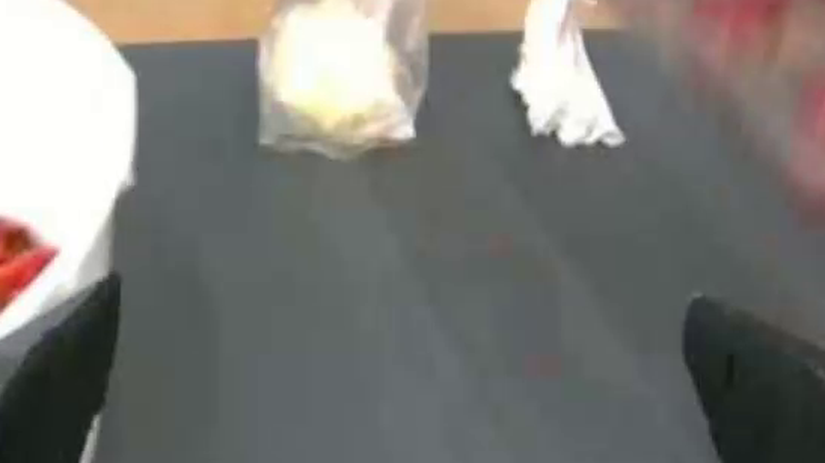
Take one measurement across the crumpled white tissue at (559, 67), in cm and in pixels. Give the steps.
Actual size ≈ 5.0 cm
Edge pixels: (511, 79), (588, 60)
Apparent size = √((588 − 511)² + (79 − 60)²) = 79 px
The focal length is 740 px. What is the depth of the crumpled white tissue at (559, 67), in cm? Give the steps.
Distance from the camera = focal length × actual size / apparent size = 740 × 5.0 / 79 = 46.8 cm
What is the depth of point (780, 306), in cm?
35.9
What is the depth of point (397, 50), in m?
0.41
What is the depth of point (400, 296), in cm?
33.8
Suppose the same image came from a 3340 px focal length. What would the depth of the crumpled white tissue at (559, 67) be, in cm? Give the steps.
Distance from the camera = focal length × actual size / apparent size = 3340 × 5.0 / 79 = 211.4 cm
